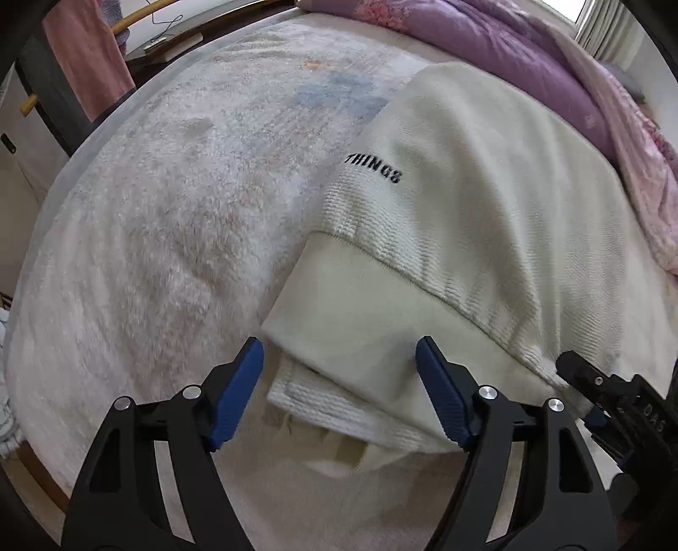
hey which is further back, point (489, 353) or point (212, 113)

point (212, 113)

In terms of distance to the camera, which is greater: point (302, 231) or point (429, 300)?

point (302, 231)

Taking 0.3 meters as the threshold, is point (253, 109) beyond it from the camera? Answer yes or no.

No.

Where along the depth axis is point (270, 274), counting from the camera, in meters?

0.142

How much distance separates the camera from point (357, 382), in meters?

0.101

